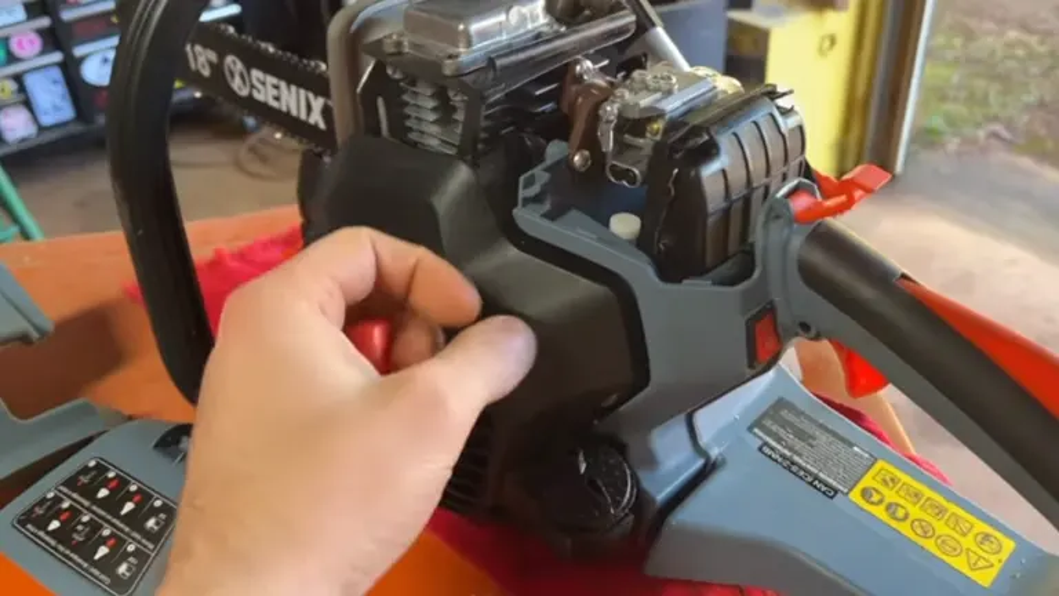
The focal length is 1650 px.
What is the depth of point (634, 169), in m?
0.716
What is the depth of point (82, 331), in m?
1.065
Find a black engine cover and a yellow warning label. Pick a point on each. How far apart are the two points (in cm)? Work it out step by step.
Black engine cover: at (505, 286), depth ≈ 74.7 cm
Yellow warning label: at (934, 523), depth ≈ 78.6 cm
Gap in the image plane ≈ 23.2 cm
Depth gap = 78.6 - 74.7 = 3.9 cm
Distance = √(gap in the image plane² + depth gap²) = √(23.2² + 3.9²) = 23.5 cm
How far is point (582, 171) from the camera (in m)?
0.743
